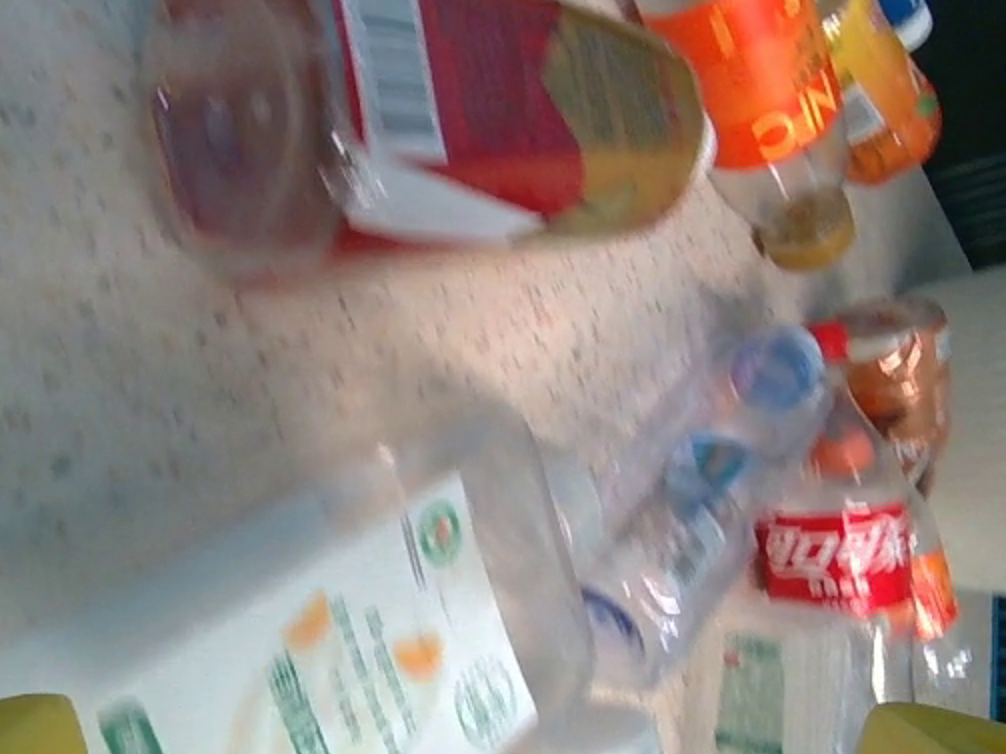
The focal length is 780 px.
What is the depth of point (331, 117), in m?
0.131
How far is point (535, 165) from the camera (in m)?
0.168
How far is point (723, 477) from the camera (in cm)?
24.3
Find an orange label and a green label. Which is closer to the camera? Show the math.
Orange label: at (933, 585), depth ≈ 39.4 cm
Green label: at (125, 725), depth ≈ 11.2 cm
Depths: 11.2 < 39.4
Closer to the camera: green label
